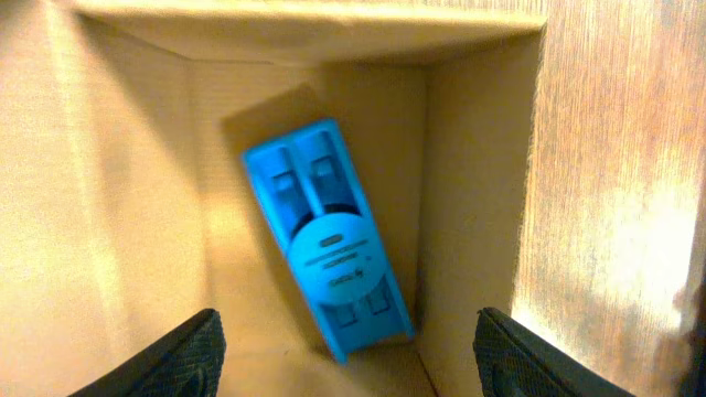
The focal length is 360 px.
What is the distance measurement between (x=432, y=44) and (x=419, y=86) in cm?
6.2

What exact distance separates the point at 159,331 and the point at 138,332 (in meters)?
0.018

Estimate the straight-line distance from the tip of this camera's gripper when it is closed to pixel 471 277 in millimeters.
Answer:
86

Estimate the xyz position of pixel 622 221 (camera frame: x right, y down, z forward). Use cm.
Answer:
(19.0, 1.5, 25.0)

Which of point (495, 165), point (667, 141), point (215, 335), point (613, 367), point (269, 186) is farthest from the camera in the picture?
point (613, 367)

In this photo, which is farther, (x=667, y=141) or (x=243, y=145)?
(x=667, y=141)

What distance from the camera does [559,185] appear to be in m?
0.236

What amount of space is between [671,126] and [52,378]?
0.353 m

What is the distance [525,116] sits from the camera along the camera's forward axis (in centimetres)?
11.9

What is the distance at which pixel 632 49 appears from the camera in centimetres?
21.8

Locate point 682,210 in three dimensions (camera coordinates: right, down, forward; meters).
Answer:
(0.236, 0.008, 0.255)

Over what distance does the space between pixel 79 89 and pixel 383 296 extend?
175 millimetres

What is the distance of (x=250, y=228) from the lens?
214 mm

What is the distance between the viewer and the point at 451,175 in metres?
0.177

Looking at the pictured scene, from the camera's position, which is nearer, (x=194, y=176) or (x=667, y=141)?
(x=194, y=176)

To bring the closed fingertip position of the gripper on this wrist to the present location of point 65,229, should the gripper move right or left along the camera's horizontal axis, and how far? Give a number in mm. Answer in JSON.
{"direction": "left", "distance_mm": 87}

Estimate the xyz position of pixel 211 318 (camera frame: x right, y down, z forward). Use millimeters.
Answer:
(-35, 29, 87)

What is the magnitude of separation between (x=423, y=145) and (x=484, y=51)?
74mm

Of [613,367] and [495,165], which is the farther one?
[613,367]

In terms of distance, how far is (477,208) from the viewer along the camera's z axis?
155mm

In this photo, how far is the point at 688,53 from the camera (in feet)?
0.734

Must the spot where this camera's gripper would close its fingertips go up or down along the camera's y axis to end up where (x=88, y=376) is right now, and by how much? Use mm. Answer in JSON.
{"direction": "down", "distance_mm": 28}

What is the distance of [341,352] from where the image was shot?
22.4 cm

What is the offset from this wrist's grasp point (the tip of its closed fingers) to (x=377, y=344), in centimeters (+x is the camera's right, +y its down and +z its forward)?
(1.7, 6.5, 14.8)

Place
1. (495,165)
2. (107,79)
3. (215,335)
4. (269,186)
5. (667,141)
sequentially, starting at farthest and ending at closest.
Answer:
(667,141) > (269,186) > (495,165) > (107,79) > (215,335)

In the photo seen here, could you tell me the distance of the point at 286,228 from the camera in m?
0.191

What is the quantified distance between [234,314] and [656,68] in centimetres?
30.9
